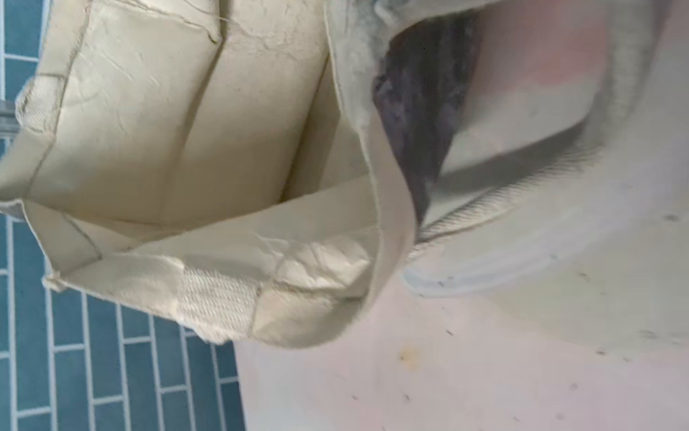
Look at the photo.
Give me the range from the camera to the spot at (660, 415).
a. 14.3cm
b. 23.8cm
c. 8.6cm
b. 23.8cm
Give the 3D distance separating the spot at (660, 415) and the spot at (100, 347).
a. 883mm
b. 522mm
b. 522mm
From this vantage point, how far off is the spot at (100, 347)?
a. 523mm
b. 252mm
a. 523mm
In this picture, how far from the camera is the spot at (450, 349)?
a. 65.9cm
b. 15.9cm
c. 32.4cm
c. 32.4cm
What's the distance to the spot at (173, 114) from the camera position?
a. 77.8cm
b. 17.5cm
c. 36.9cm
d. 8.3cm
c. 36.9cm
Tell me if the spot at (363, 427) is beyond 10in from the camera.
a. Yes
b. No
a. Yes
